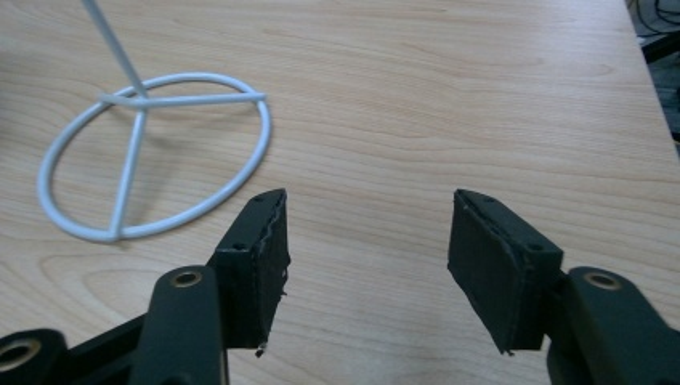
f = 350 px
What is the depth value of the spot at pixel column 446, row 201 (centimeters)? Looks like 17.3 cm.
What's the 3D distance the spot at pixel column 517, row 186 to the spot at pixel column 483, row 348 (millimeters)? Around 84 mm.
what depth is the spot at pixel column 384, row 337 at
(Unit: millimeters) It's about 137 mm away.
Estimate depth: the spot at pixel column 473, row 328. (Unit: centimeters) 13.7 cm.
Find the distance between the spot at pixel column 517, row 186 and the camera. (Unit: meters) About 0.176 m from the camera.
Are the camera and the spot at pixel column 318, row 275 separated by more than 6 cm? Yep
